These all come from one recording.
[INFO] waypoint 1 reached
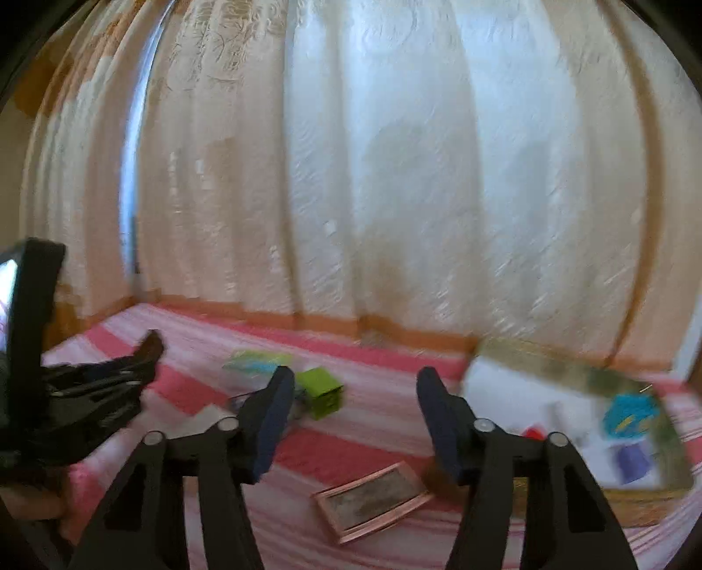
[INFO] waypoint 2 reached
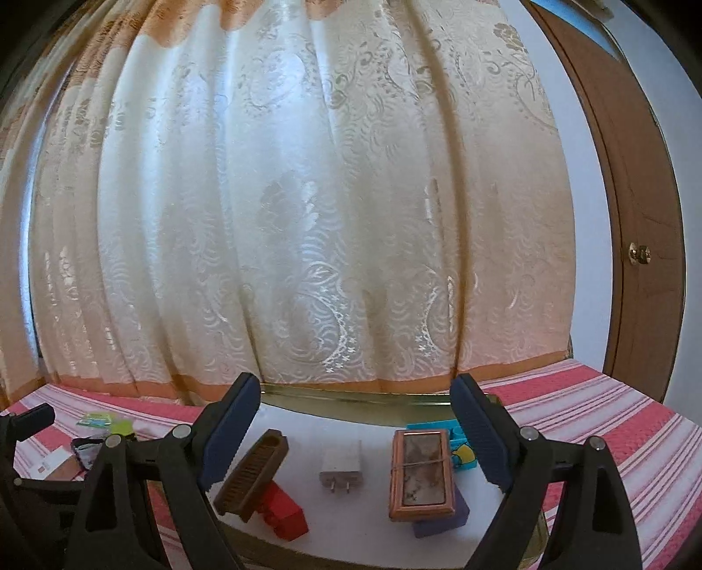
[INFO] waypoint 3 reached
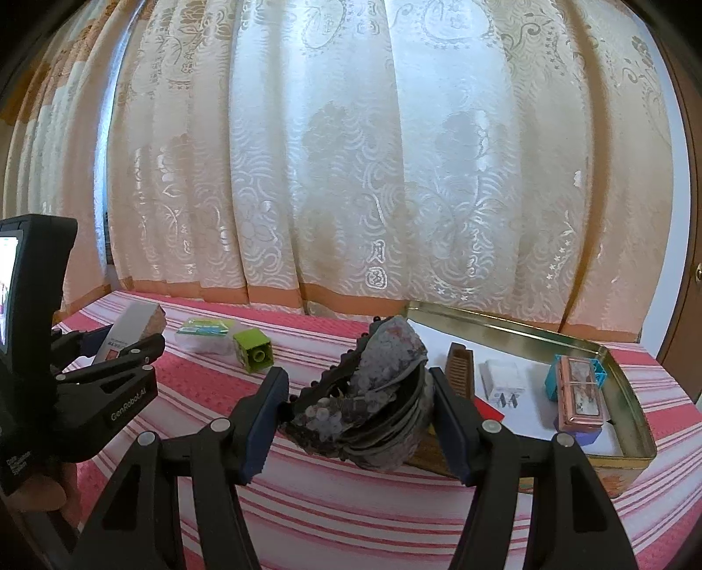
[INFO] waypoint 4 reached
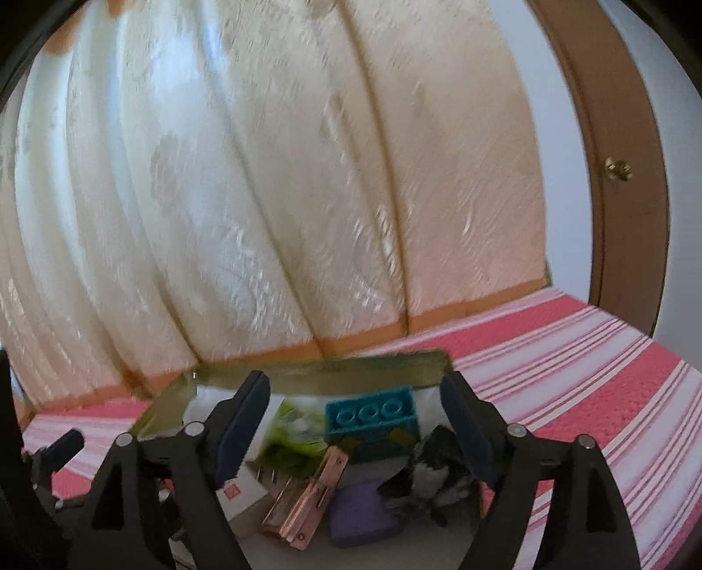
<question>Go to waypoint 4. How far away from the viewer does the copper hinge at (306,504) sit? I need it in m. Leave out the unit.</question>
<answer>0.116</answer>
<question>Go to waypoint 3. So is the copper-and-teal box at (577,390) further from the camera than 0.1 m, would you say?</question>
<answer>Yes.</answer>
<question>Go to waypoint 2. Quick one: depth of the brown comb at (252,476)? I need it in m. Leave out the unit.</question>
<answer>0.157</answer>
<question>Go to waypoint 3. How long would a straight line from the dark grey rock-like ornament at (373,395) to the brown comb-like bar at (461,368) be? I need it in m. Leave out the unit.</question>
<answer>0.147</answer>
